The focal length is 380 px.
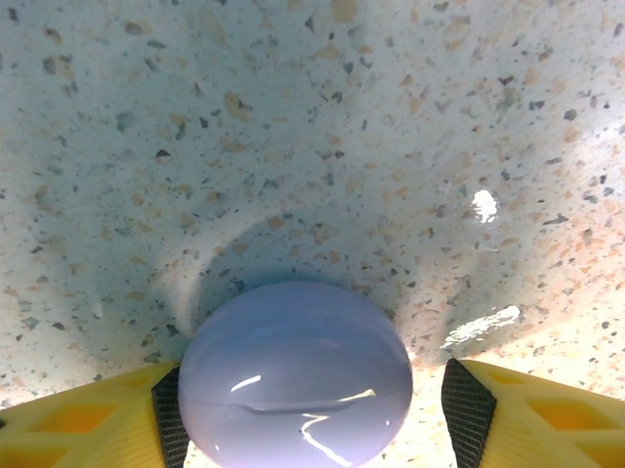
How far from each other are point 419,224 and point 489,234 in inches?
0.65

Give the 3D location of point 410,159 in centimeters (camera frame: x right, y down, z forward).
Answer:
(1.9, -1.5, 7.5)

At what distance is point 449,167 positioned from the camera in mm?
76

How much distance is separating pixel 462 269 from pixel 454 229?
0.035ft

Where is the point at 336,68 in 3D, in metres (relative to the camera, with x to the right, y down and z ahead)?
(0.004, -0.030, 0.066)

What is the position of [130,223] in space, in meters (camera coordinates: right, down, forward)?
(-0.036, -0.003, 0.075)

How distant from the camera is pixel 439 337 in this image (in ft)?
0.31

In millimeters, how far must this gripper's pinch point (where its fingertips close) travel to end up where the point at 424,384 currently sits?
30

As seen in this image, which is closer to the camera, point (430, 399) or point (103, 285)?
point (103, 285)

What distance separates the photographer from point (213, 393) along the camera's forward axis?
0.244 ft

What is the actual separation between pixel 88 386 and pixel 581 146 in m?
0.11

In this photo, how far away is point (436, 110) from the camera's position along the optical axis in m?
0.07

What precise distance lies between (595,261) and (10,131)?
0.12m

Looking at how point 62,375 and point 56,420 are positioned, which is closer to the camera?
point 56,420

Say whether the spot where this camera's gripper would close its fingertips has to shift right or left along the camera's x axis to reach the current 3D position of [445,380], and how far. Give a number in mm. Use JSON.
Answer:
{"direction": "right", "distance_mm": 30}

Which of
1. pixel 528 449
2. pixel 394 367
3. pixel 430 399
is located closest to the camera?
pixel 528 449

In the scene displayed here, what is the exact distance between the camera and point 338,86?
68 millimetres

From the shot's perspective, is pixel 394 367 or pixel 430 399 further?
pixel 430 399

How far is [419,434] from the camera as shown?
11.0 cm

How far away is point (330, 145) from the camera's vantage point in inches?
2.84

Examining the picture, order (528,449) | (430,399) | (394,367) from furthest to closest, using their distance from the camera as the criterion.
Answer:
1. (430,399)
2. (394,367)
3. (528,449)

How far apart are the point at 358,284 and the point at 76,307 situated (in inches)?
2.44

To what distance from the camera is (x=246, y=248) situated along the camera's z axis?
80 mm

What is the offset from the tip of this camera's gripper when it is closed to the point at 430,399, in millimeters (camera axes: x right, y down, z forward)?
(30, 10, 11)

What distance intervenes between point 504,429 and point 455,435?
25 millimetres

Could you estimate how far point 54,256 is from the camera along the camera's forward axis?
3.02 inches
